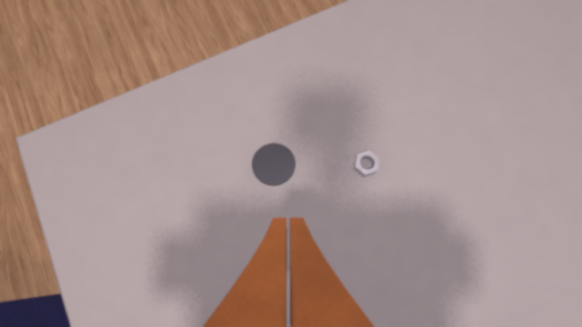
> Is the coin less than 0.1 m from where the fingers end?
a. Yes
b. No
a
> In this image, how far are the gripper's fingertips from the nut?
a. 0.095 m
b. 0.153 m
a
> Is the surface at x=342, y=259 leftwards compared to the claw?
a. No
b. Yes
a
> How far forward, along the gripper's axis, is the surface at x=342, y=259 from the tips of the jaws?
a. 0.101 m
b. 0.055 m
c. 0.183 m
b
